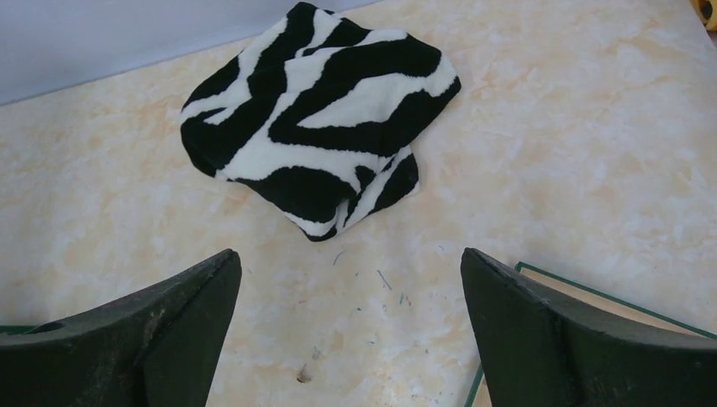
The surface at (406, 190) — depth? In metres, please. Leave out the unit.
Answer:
0.390
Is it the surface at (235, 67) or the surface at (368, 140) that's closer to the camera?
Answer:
surface at (368, 140)
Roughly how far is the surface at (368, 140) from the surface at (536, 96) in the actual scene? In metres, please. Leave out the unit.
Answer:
0.197
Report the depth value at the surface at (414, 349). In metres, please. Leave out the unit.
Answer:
0.351
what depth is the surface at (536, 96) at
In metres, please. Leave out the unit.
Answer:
0.406
